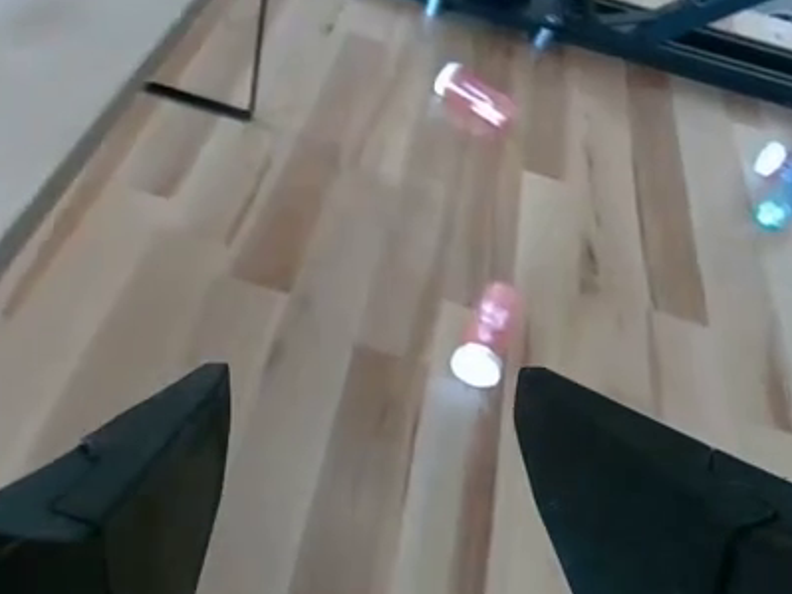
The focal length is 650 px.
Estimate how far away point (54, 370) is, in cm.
32.2
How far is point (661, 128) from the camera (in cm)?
54.0
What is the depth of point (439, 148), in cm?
47.7
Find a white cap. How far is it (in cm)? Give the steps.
Position in the image: (475, 362)
Edge pixels: (458, 347), (495, 384)
Apparent span = sqrt((495 - 458)^2 + (384 - 347)^2) = 52 px
True span: about 2.8 cm
Distance = focal length * true span / apparent span = 650 * 2.8 / 52 = 35.0 cm
